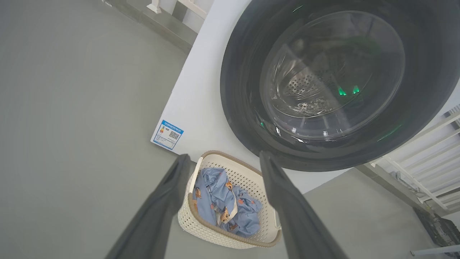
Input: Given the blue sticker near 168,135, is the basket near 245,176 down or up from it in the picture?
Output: Down.
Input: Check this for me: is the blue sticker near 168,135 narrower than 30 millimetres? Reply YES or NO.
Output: NO.
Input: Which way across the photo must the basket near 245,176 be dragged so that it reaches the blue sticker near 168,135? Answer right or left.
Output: Left.
